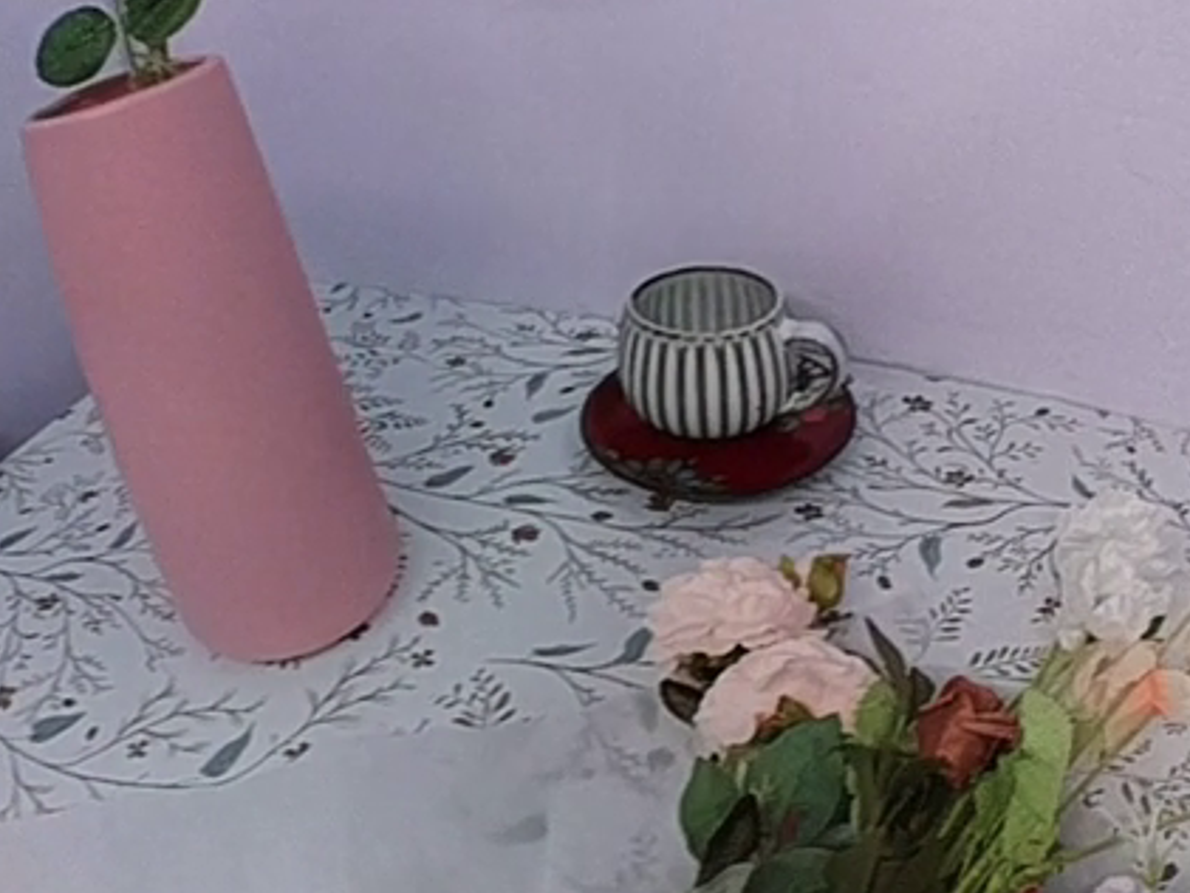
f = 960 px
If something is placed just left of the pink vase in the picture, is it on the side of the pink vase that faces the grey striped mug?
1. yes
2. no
2
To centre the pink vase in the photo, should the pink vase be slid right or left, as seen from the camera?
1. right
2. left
1
